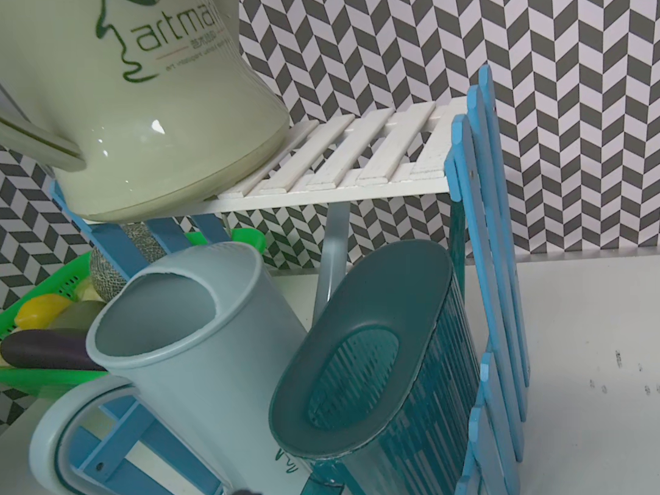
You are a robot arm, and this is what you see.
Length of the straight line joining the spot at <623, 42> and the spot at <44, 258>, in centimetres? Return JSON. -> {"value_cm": 80.2}
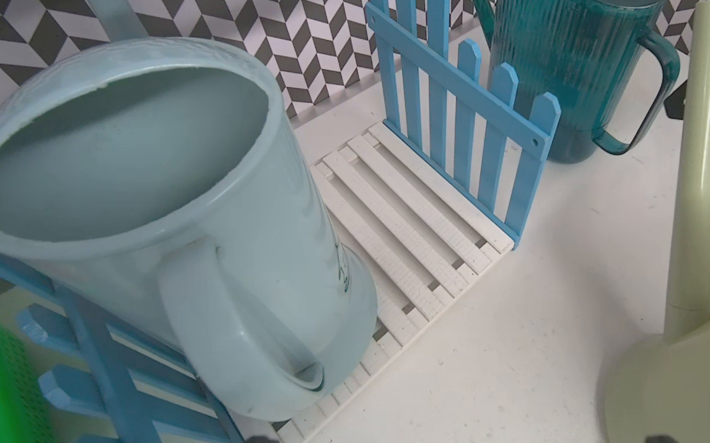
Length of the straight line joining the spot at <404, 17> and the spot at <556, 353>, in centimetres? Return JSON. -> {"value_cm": 31.1}
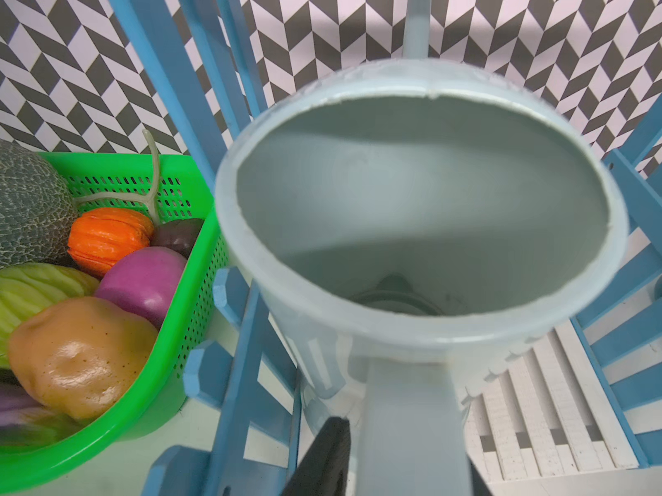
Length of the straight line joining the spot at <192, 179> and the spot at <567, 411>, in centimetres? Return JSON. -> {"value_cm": 40.8}
